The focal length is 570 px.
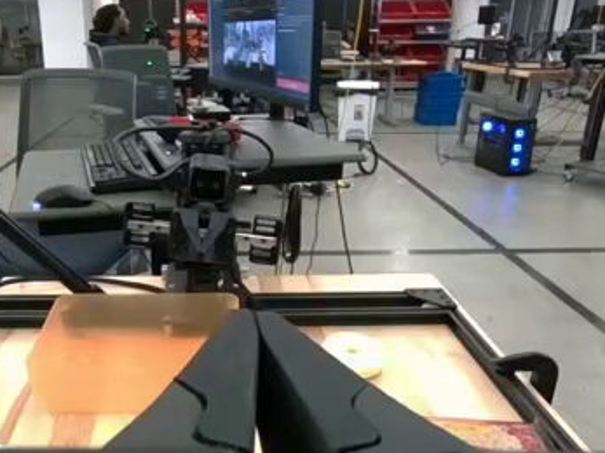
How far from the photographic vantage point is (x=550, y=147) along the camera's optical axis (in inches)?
218.52

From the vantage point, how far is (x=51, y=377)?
0.610 meters

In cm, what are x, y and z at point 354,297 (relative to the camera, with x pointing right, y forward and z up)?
(7.9, 92.7, -11.3)

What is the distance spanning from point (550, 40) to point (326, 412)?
596.7 centimetres

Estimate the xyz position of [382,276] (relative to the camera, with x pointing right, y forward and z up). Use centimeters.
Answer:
(13.6, 103.7, -8.8)

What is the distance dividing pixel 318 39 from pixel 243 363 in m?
1.019

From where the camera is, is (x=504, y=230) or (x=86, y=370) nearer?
(x=86, y=370)

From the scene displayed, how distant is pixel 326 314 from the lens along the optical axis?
0.868 metres

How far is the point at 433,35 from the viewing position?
5842 mm

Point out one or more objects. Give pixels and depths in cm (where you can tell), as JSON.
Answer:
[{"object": "white doughnut", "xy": [351, 354]}, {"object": "orange board", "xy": [105, 349], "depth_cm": 72.8}]

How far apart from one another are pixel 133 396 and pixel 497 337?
2218mm

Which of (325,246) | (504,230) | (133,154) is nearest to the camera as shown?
(133,154)

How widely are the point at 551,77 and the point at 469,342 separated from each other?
483.2cm

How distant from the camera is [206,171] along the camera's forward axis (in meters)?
0.656

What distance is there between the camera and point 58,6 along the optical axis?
4655 millimetres

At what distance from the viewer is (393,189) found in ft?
15.031

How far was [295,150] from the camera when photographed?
4.384 feet

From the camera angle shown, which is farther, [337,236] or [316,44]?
[337,236]
